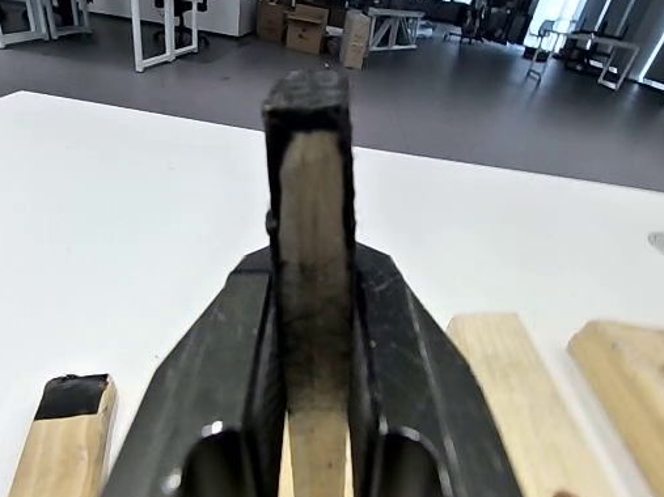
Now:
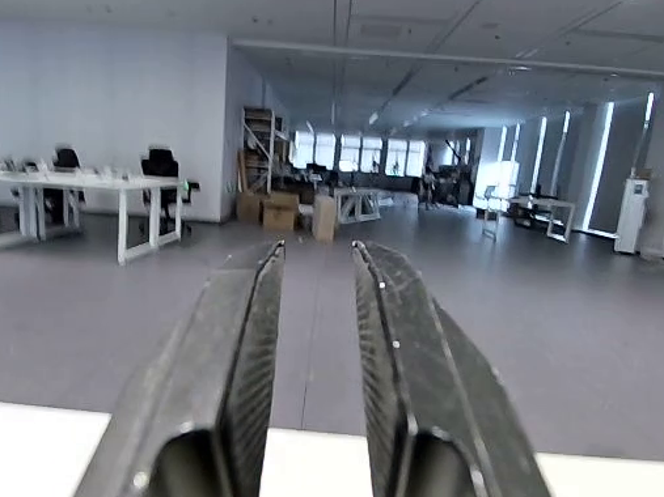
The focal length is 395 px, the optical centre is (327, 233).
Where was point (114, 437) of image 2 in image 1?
on the gripper
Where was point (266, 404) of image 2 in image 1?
on the gripper
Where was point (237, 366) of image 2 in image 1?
on the gripper
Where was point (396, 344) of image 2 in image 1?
on the gripper
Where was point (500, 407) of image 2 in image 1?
on the gripper
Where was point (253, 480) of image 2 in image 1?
on the gripper
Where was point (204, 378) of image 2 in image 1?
on the gripper
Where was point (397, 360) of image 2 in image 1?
on the gripper
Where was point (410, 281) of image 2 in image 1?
on the gripper
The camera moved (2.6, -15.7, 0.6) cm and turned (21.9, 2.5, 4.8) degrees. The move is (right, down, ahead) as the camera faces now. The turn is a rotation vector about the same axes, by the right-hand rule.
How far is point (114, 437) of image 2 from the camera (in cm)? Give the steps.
In image 1: it moves with the camera, so can't triangulate
Depth by eye ~ 5.1 cm
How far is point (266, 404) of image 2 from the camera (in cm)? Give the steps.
In image 1: it moves with the camera, so can't triangulate
Depth by eye ~ 7.2 cm
